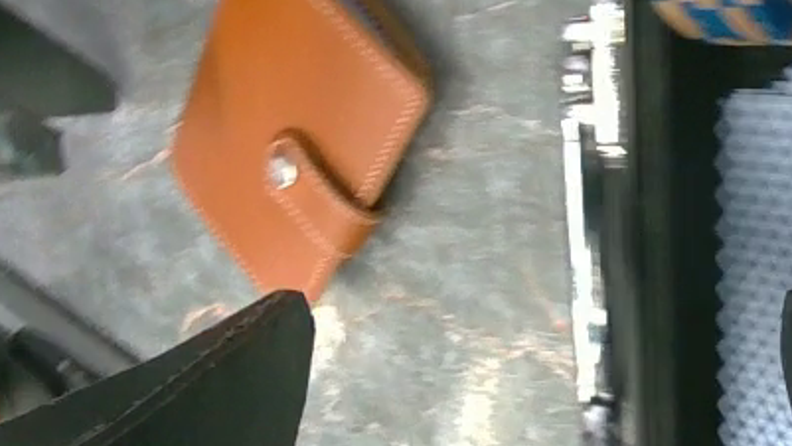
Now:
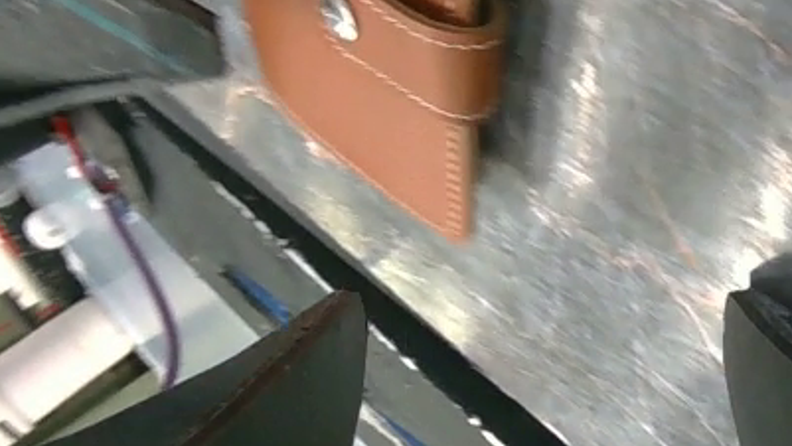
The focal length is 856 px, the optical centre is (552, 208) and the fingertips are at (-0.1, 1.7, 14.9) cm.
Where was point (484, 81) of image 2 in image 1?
[356, 241]
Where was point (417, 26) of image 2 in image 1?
[332, 195]
